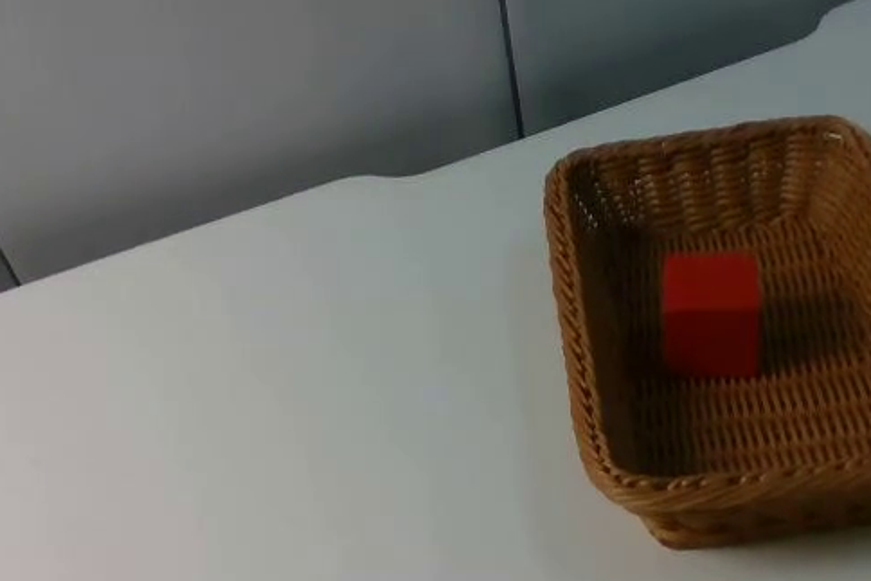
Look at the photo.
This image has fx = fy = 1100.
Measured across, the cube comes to 52 millimeters.
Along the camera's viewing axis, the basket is 484 millimeters out.
